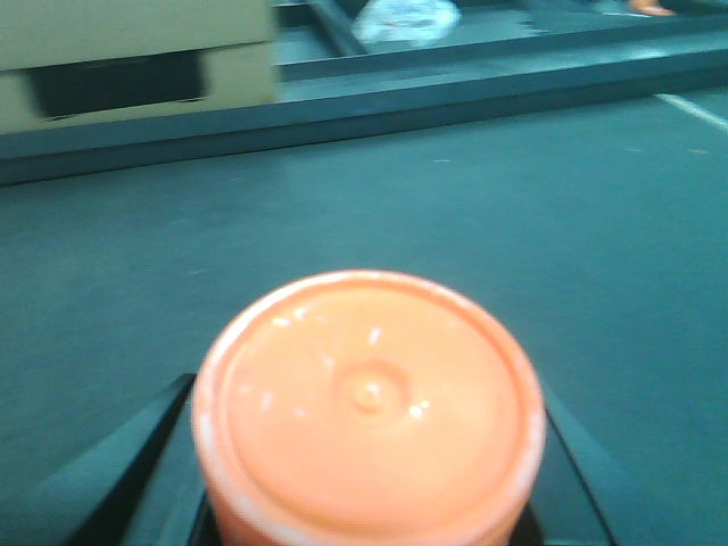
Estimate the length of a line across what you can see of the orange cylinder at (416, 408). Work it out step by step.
Physical size ≈ 5.5 cm
Edges: (192, 408), (543, 408)
Size in the image = 543 − 192 = 351 px
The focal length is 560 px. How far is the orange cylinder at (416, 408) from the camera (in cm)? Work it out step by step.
Depth = focal length × physical size ÷ size in the image = 560 × 5.5 ÷ 351 = 8.8 cm
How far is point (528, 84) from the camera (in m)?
0.966
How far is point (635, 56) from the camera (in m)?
1.028
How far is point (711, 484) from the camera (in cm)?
43.5
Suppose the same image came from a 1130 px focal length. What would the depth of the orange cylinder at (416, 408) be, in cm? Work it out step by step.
Depth = focal length × physical size ÷ size in the image = 1130 × 5.5 ÷ 351 = 17.7 cm
